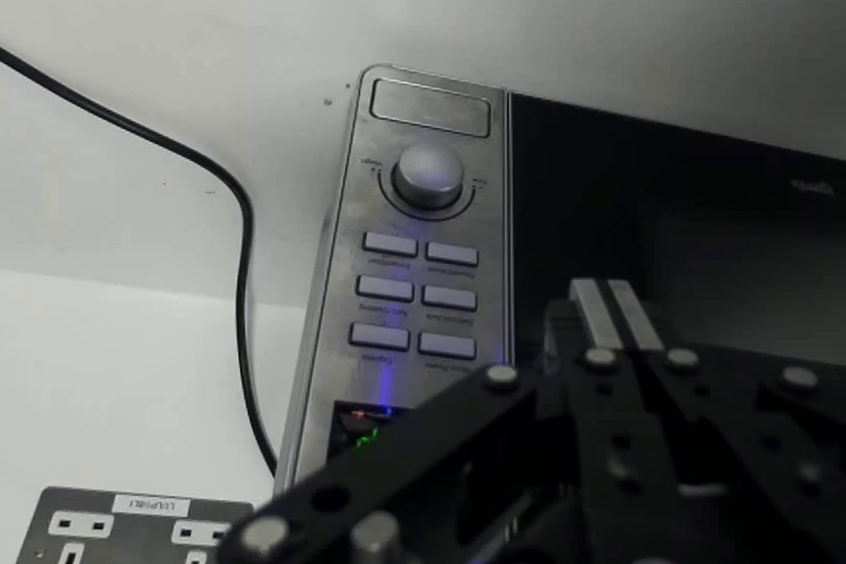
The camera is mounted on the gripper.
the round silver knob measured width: 31 millimeters
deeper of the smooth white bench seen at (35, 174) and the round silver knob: The smooth white bench
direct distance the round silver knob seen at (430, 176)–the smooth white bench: 309 millimeters
